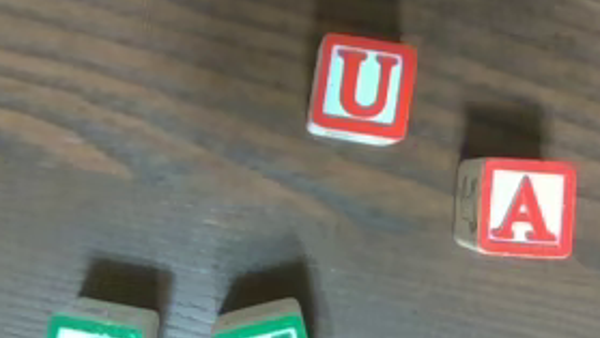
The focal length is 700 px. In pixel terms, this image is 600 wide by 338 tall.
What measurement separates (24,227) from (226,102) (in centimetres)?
8.4

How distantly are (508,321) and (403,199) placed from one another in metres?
0.057

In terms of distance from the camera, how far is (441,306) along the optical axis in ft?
0.821

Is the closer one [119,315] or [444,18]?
[119,315]

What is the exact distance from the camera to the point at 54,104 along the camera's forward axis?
246 millimetres

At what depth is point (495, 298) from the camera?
0.824 feet

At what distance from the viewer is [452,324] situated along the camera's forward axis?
250 mm

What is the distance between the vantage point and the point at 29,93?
0.246 m

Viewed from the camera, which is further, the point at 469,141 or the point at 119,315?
the point at 469,141

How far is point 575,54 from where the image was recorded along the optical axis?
0.255 metres

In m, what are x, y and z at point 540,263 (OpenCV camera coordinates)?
(0.086, 0.034, 0.252)

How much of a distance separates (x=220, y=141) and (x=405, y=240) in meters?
0.074

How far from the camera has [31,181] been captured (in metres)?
0.245

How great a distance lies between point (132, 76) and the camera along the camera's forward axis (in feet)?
0.813

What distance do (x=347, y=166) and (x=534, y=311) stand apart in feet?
0.275

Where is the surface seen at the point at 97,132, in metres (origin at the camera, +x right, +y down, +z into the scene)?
(-0.072, -0.013, 0.247)

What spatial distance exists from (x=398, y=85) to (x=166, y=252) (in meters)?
0.100

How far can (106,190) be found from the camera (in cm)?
24.6

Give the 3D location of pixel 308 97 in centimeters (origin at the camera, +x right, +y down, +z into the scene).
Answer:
(0.3, -2.5, 25.0)

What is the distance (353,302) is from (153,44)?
0.116 metres

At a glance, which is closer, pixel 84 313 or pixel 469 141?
pixel 84 313
